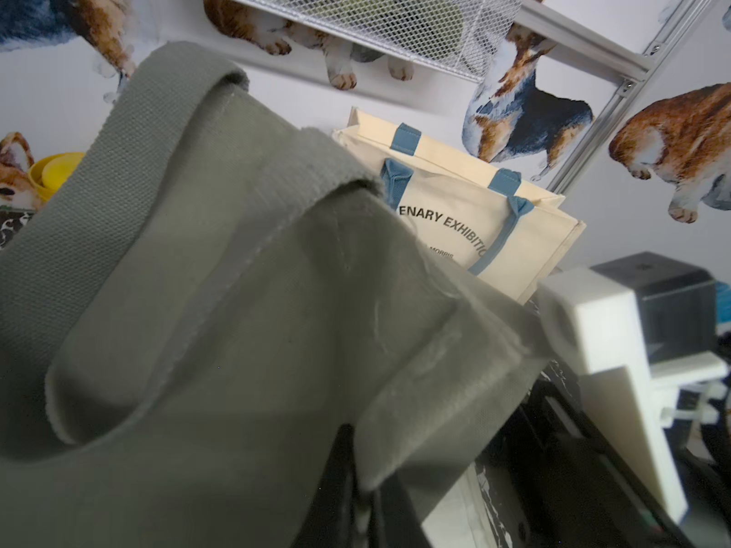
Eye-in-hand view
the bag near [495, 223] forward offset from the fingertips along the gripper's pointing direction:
326 millimetres.
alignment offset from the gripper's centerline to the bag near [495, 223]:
Right by 177 millimetres; down by 47 millimetres.
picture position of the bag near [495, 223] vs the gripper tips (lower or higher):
Higher.
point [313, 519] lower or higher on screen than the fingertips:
Lower.
